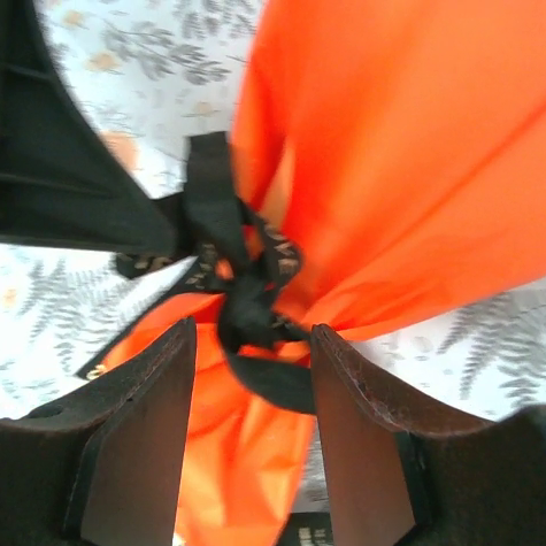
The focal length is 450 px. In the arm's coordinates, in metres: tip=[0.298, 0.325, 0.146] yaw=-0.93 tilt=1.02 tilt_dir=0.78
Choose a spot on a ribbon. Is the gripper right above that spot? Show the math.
Ribbon: at (244, 305)
Going straight down, the gripper lands at: (287, 333)
Gap right in the picture ≈ -0.020 m
Gap up in the picture ≈ 0.014 m
Picture right, in the arm's axes = (cos(yaw), sin(yaw)) = (cos(-0.93), sin(-0.93)) = (0.598, -0.802)
Picture up, in the arm's axes = (-sin(yaw), cos(yaw)) = (0.802, 0.598)
Move = gap right × picture right + gap up × picture up = -0.020 × (0.598, -0.802) + 0.014 × (0.802, 0.598) = (-0.001, 0.024) m
Goal = tip + move = (0.298, 0.325) + (-0.001, 0.024) = (0.297, 0.349) m
Length of the move = √((-0.001)² + 0.024²) = 0.024 m
Lined up (within 0.02 m)? 0.024 ≥ 0.02, so no
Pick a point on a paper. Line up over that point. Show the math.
Paper: at (439, 174)
Going straight down, the gripper lands at: (287, 333)
Gap right in the picture ≈ 0.076 m
Gap up in the picture ≈ 0.080 m
Picture right, in the arm's axes = (cos(yaw), sin(yaw)) = (cos(-0.93), sin(-0.93)) = (0.598, -0.802)
Picture up, in the arm's axes = (-sin(yaw), cos(yaw)) = (0.802, 0.598)
Move = gap right × picture right + gap up × picture up = 0.076 × (0.598, -0.802) + 0.080 × (0.802, 0.598) = (0.110, -0.013) m
Goal = tip + move = (0.298, 0.325) + (0.110, -0.013) = (0.408, 0.312) m
Length of the move = √(0.110² + (-0.013)²) = 0.111 m
Lined up to begin with (within 0.02 m)? 0.111 ≥ 0.02, so no
